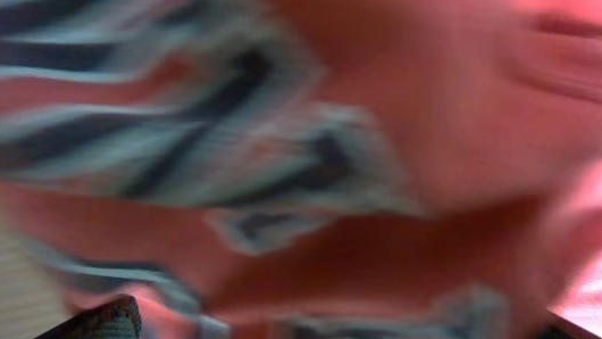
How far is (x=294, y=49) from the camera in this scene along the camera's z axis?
118 millimetres

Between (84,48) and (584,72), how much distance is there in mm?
170

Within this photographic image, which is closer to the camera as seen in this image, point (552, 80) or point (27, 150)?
point (27, 150)

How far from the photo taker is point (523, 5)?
0.410 ft

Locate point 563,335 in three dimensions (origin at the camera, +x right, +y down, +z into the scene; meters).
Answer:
(0.049, 0.031, 0.065)

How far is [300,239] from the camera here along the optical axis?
135 mm

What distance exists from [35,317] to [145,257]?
42 millimetres

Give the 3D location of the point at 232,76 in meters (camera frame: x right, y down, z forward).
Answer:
(-0.021, -0.029, 0.117)

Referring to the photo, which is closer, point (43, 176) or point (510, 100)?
point (43, 176)

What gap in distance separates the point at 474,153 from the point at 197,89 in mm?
101

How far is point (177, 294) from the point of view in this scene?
13.2cm

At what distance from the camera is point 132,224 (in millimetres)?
123

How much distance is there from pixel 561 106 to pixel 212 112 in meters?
0.129

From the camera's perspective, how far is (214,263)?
132 millimetres

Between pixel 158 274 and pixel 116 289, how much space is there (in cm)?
1.5

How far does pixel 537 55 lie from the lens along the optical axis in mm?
131

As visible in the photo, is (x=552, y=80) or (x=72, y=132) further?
(x=552, y=80)

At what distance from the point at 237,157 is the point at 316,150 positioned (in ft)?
0.087

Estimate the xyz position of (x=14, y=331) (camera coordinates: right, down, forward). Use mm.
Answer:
(-97, 55, 125)

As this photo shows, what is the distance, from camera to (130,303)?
93 mm

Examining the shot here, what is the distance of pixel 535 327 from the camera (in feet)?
0.241
